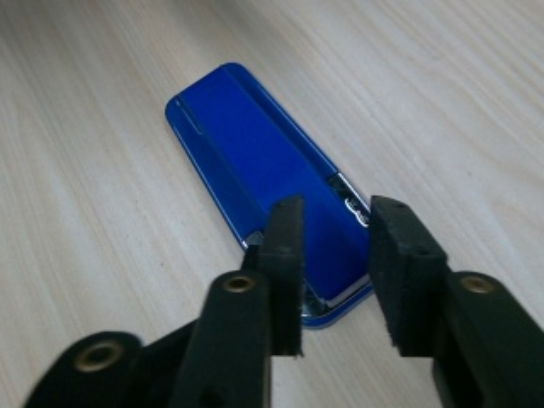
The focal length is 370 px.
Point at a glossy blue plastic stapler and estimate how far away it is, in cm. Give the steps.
Pixel: (259, 162)
Endpoints: (193, 86), (361, 297)
Apparent size = √((361 - 193)² + (297 - 86)²) = 270 px
True size ≈ 13.0 cm
Depth = focal length · true size / apparent size = 370 · 13.0 / 270 = 17.8 cm
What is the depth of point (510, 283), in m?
0.162
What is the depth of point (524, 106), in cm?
18.4
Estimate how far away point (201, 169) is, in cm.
17.4
